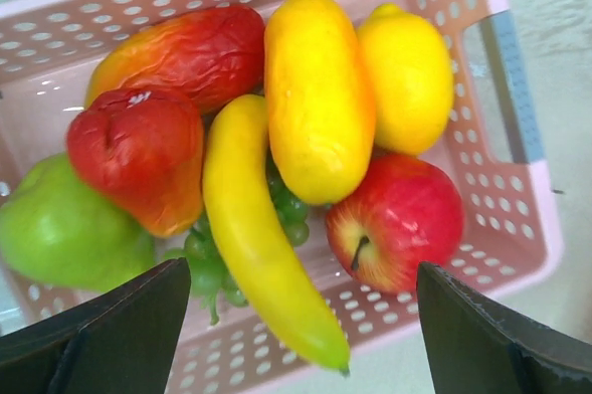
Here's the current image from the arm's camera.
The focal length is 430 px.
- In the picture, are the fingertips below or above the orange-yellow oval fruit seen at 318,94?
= below
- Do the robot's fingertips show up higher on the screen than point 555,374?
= yes
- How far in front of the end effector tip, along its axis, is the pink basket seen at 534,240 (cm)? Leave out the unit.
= 6.4
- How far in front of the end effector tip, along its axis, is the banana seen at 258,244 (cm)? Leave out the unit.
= 3.9
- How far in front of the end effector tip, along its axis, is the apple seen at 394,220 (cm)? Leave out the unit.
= 6.0
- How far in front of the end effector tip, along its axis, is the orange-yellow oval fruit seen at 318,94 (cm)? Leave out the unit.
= 8.5
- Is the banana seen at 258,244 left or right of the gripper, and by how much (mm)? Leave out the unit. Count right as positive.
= -23
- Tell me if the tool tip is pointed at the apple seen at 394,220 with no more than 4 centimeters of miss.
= no
